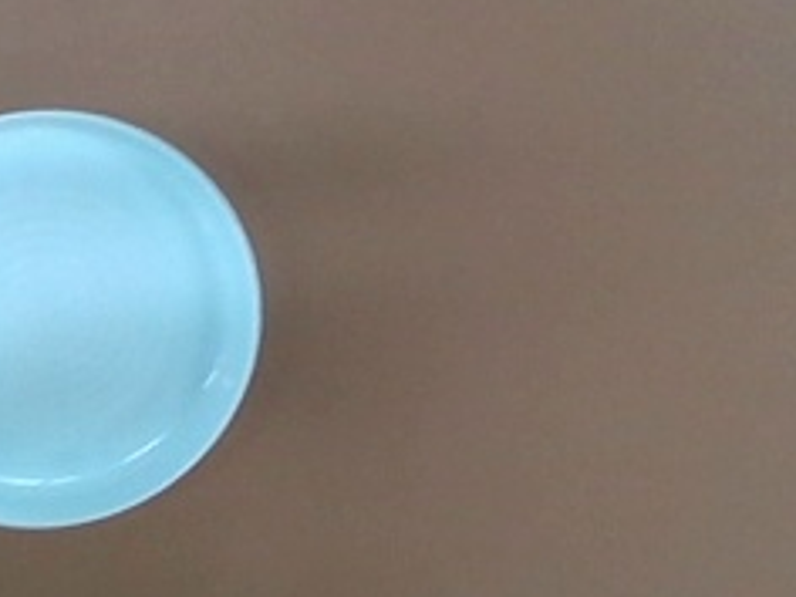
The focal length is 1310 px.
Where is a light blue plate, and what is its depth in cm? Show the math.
Position in the image: (48, 285)
Edge pixels: (43, 112), (43, 527)
Size in the image = 527 - 112 = 415 px
True size ≈ 18.4 cm
Distance = focal length · true size / size in the image = 1310 · 18.4 / 415 = 58.1 cm
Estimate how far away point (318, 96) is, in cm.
58.5
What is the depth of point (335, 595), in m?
0.627
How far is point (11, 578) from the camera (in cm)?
59.5
